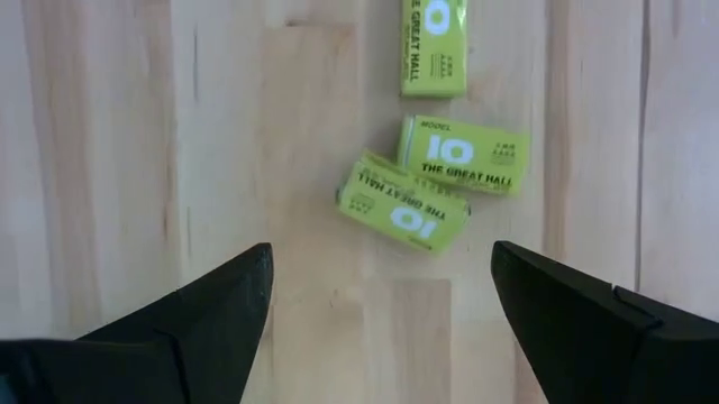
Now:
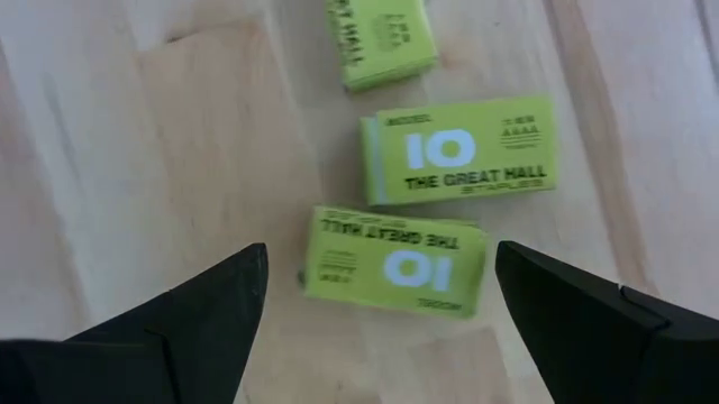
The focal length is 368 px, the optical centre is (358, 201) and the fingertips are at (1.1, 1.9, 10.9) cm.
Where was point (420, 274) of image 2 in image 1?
[413, 225]
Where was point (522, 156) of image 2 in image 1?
[500, 170]
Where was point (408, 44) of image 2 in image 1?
[449, 77]
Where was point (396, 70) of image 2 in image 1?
[437, 91]
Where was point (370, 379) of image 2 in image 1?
[358, 293]
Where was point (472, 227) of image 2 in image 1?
[458, 207]
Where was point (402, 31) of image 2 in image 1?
[448, 68]
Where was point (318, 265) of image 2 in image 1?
[349, 198]
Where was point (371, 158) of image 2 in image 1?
[404, 143]
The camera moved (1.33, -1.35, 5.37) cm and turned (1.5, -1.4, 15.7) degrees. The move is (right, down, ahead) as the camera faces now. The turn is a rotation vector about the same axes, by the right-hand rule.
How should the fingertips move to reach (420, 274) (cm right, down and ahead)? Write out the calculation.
In image 1: (413, 225)
Lens distortion: small
Corrected for the turn = (413, 225) rotated by (-1.5, 1.4, -15.7) degrees = (428, 218)
Disparity in y = 218 - 274 = -56 px
Pixels from centre = 218 - 201 = 17 px
Depth = (focal length * move down - pixels from centre * move ahead) / disparity = (368 * (-1.35) - 17 * 5.37) / (-56) = (-496.8 - 91.29) / (-56) = -588.09 / (-56) = 10.5 cm
Right of the camera = (x - centre x) * depth / focal length = (420 - 358) * 10.5 / 368 = 1.8 cm
Down from the camera = (y - centre y) * depth / focal length = (274 - 201) * 10.5 / 368 = 2.1 cm
From the fingertips = (right, down, depth) - fingertips = (1.8, 2.1, 10.5) - (1.1, 1.9, 10.9) = (0.7, 0.2, -0.4) cm
Would closing now pinch that exact spot? yes
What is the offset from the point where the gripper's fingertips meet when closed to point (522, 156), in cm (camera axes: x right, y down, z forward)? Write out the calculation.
In image 1: (500, 170)
Lens distortion: small
Corrected for the turn = (500, 170) rotated by (-1.5, 1.4, -15.7) degrees = (497, 141)
Disparity in x = 497 - 522 = -25 px
Pixels from centre = 497 - 358 = 139 px
Depth = (focal length * move right - pixels from centre * move ahead) / disparity = (368 * 1.33 - 139 * 5.37) / (-25) = (489.44 - 746.43) / (-25) = -256.99 / (-25) = 10.3 cm
Right of the camera = (x - centre x) * depth / focal length = (522 - 358) * 10.3 / 368 = 4.6 cm
Down from the camera = (y - centre y) * depth / focal length = (156 - 201) * 10.3 / 368 = -1.3 cm
From the fingertips = (right, down, depth) - fingertips = (4.6, -1.3, 10.3) - (1.1, 1.9, 10.9) = (3.5, -3.2, -0.6) cm
Would closing now pinch that exact spot? no
